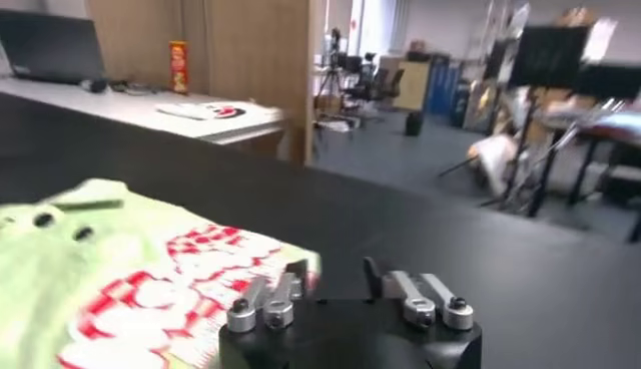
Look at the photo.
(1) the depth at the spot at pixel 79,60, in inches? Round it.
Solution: 52
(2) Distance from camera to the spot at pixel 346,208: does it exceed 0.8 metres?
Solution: No.
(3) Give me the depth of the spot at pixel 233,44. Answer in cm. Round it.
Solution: 147
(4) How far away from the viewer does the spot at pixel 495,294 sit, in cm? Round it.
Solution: 29
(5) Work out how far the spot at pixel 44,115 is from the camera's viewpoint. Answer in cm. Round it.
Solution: 83
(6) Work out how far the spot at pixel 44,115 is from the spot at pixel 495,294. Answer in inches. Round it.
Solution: 42
